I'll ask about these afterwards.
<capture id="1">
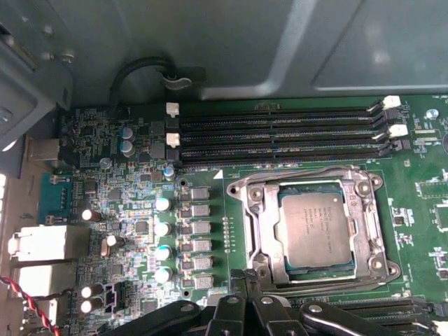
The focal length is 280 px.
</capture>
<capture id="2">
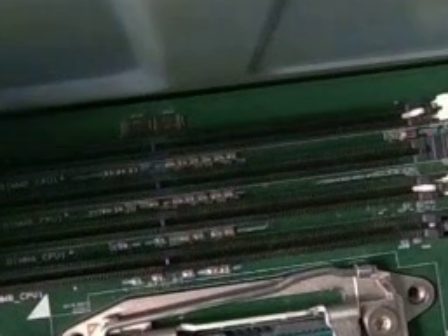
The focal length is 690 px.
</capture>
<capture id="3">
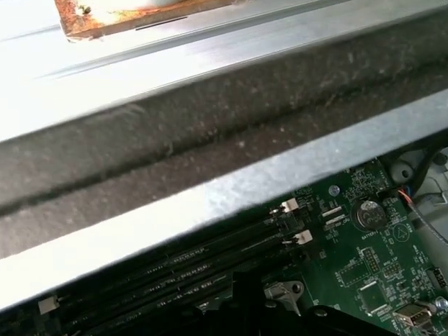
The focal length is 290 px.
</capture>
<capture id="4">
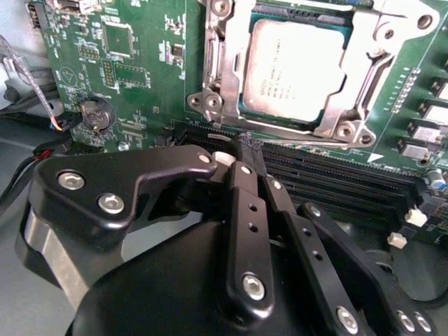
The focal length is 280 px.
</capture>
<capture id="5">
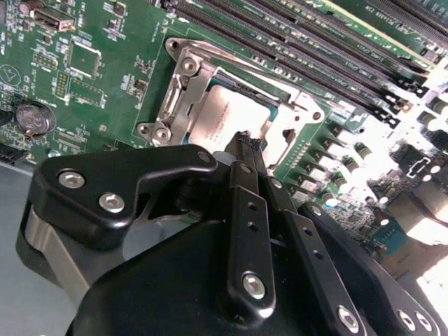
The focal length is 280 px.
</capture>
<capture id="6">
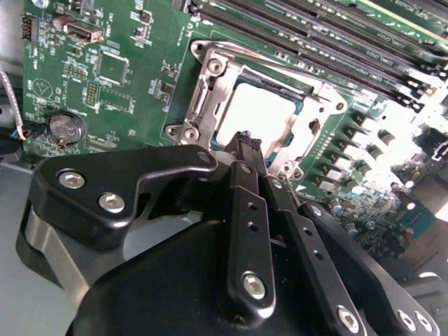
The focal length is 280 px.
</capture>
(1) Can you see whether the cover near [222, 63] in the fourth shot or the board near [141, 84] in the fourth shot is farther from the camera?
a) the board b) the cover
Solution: a
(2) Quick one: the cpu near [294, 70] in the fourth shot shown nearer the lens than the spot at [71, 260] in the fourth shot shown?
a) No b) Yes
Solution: a
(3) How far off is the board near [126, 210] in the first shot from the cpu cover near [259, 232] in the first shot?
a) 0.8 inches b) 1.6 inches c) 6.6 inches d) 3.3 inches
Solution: d
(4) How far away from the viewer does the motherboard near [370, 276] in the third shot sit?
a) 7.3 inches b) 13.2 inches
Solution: a
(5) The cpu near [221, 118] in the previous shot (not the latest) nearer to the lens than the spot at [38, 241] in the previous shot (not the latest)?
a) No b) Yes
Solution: a
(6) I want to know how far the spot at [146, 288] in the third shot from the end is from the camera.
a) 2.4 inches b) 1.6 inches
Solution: a
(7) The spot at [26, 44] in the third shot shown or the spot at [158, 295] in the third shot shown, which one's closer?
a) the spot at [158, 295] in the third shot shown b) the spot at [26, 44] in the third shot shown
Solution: a
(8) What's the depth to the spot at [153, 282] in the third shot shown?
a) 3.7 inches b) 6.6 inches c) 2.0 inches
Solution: b
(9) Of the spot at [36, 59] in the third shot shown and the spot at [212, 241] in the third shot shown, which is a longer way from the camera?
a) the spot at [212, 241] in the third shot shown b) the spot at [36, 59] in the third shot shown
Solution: b
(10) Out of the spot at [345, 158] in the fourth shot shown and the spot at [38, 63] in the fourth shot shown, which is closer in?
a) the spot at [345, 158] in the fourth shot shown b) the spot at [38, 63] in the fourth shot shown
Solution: a
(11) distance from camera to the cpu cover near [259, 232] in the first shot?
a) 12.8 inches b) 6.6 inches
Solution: b
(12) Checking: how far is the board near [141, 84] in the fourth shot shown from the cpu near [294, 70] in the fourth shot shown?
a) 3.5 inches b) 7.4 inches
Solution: a
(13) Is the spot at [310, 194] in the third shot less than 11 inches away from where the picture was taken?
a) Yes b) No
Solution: a
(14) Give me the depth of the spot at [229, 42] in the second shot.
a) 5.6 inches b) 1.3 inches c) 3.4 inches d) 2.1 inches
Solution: a
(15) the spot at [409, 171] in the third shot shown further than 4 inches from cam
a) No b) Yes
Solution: b
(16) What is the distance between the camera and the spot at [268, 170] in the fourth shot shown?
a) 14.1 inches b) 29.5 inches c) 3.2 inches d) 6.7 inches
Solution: d
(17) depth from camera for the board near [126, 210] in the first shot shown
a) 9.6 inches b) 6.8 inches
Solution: b
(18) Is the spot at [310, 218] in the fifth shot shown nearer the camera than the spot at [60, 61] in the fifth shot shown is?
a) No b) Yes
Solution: b
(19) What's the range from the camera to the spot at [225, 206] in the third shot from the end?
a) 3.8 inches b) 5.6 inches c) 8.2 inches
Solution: a
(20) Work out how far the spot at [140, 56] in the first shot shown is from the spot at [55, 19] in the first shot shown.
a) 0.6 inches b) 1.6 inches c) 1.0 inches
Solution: b
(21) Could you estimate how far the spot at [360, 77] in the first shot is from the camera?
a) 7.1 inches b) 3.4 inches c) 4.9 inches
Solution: a
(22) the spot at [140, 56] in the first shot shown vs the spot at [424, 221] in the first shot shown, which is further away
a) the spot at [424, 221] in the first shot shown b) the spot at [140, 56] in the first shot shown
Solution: a
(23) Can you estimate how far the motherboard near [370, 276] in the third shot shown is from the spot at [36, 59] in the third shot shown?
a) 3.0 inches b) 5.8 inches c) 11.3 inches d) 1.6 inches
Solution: c
